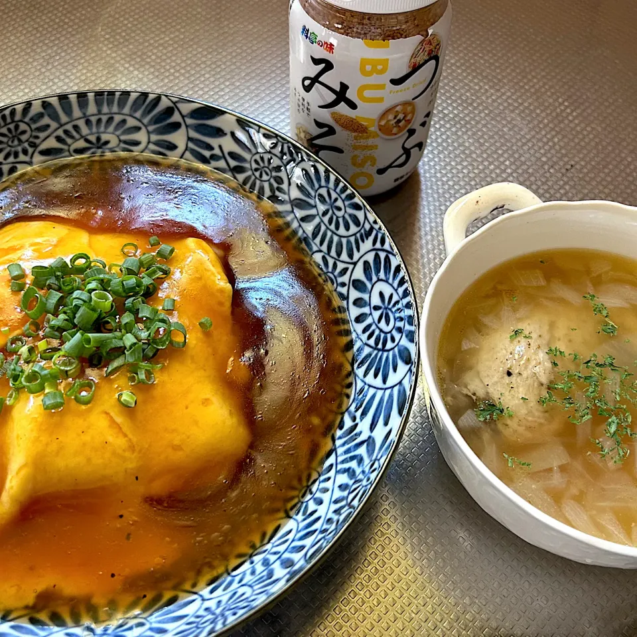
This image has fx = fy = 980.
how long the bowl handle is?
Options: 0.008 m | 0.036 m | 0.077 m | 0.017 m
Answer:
0.036 m
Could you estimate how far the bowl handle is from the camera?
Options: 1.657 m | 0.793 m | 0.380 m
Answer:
0.380 m
